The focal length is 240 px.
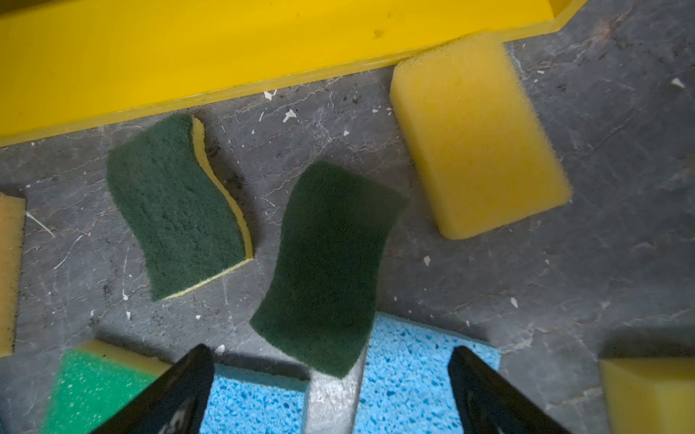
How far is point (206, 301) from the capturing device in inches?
6.93

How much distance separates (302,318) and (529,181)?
154 millimetres

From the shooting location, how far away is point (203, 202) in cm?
16.0

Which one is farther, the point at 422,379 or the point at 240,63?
the point at 240,63

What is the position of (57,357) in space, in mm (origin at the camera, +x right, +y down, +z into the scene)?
(-208, 98, 182)

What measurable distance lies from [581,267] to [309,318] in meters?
0.178

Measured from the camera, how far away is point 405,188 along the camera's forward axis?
173 millimetres

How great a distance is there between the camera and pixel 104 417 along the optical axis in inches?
6.06

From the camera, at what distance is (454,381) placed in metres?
0.092

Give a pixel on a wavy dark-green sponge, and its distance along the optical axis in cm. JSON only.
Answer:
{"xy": [327, 263], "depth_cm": 15.4}

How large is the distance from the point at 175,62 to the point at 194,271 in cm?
15.2

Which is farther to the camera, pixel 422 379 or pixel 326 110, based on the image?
pixel 326 110

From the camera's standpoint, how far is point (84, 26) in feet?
0.654

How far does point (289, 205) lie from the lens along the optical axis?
0.162m

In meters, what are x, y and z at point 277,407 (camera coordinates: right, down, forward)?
(-0.035, 0.109, 0.149)

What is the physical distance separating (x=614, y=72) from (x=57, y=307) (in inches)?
17.21

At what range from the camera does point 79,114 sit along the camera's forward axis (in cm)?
19.1

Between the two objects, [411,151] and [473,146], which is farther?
[411,151]
